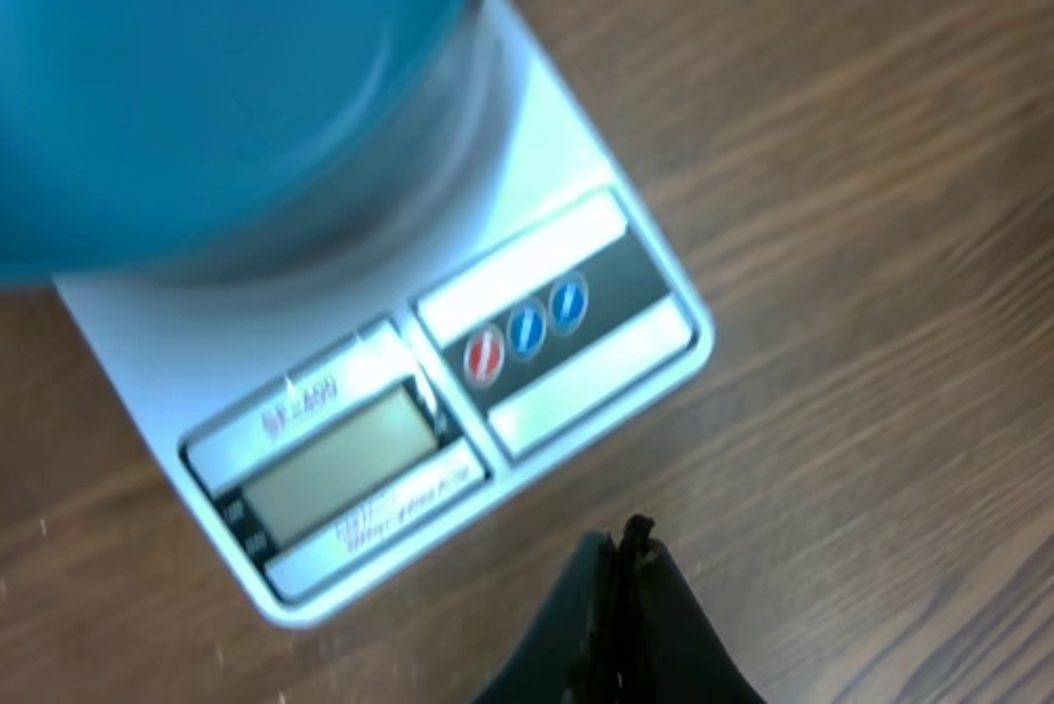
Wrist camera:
Which side of the image centre is crowded by the display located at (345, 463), left or right? Left.
To back away from the display, should the gripper move toward the left or right side of the image? Right.
